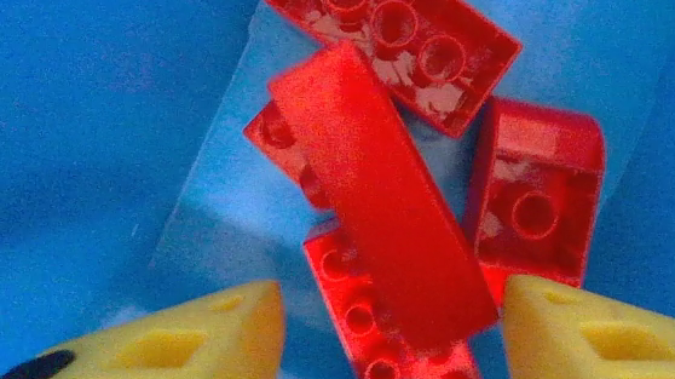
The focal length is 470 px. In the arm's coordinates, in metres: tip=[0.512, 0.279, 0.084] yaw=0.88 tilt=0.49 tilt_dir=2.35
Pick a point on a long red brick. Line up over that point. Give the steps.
Long red brick: at (381, 207)
Going straight down, the gripper lands at: (391, 288)
Error right in the picture ≈ -0.002 m
Error up in the picture ≈ 0.017 m
Picture right, in the arm's axes = (cos(yaw), sin(yaw)) = (cos(0.88), sin(0.88)) = (0.637, 0.771)
Picture up, in the arm's axes = (-sin(yaw), cos(yaw)) = (-0.771, 0.637)
Move = error right × picture right + error up × picture up = -0.002 × (0.637, 0.771) + 0.017 × (-0.771, 0.637) = (-0.014, 0.009) m
Goal = tip + move = (0.512, 0.279) + (-0.014, 0.009) = (0.498, 0.288) m
Distance to move = √((-0.014)² + 0.009²) = 0.017 m
Lined up to begin with (within 0.02 m)? 0.017 < 0.02, so yes
